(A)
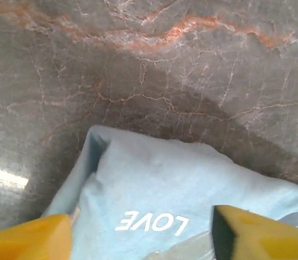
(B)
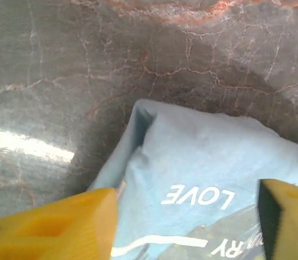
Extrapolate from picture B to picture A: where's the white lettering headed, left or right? Left.
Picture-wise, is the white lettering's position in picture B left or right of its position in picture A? Right.
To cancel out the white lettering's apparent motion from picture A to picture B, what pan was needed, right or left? Right.
